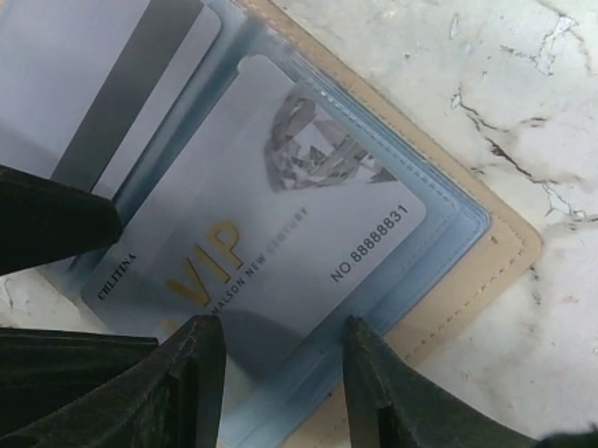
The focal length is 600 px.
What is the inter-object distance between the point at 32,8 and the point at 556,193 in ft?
0.48

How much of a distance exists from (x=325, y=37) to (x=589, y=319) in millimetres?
90

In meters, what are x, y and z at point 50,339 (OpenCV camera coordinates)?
(-0.047, 0.022, 0.110)

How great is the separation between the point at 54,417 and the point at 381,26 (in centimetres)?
10.6

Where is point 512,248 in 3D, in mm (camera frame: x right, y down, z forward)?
(50, 6, 139)

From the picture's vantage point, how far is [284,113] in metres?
0.14

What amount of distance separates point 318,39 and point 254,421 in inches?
4.10

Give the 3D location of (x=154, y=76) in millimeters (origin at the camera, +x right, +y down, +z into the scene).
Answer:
(-37, -38, 154)

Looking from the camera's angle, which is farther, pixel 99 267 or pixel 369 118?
pixel 99 267

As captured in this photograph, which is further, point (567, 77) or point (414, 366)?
point (414, 366)

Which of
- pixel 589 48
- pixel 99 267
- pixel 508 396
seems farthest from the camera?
pixel 99 267

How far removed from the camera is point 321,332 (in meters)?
0.15

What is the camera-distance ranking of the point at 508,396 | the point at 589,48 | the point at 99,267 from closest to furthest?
the point at 589,48 → the point at 508,396 → the point at 99,267

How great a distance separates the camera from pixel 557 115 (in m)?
0.13

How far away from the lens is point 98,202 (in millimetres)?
150

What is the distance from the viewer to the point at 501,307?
5.59 inches

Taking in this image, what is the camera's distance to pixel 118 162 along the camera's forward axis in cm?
16.0

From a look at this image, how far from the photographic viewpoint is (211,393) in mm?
132

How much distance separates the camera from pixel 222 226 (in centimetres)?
15.3

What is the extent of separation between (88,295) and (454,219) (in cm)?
10.5

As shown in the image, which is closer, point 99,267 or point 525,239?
point 525,239

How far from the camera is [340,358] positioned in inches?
6.10
